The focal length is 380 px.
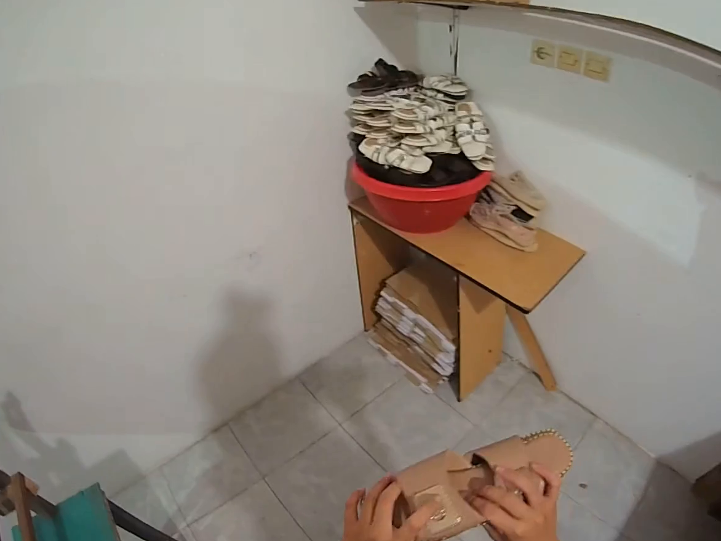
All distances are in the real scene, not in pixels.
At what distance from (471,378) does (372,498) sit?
3.956 feet

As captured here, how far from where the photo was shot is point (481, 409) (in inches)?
56.61

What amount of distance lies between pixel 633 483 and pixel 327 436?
129.1 cm

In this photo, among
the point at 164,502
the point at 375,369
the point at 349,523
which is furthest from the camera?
the point at 375,369

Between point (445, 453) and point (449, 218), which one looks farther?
point (449, 218)

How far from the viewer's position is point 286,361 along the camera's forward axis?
5.177 feet

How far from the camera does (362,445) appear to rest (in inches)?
55.12

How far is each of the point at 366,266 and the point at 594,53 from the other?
3.950 ft

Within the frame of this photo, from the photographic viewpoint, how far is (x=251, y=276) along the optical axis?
133.3 cm

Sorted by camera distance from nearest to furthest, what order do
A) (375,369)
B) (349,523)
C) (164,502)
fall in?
(349,523) < (164,502) < (375,369)

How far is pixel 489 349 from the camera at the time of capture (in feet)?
4.740

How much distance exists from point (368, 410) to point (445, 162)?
1041mm

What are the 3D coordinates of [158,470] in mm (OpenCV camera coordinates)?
(-888, 847, 1293)

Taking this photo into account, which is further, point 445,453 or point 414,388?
point 414,388

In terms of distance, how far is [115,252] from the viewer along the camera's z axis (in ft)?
4.221

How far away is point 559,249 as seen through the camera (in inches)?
42.66

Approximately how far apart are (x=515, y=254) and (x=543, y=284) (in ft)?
0.445

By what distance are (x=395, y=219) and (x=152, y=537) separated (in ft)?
4.525

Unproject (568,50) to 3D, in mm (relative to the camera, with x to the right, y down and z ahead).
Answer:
(572, -629, 818)

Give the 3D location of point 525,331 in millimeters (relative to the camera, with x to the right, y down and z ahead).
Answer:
(682, 254, 1459)

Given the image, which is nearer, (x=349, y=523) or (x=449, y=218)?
(x=349, y=523)

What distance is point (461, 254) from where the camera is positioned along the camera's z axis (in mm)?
1136

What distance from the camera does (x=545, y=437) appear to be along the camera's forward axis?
37.0 cm
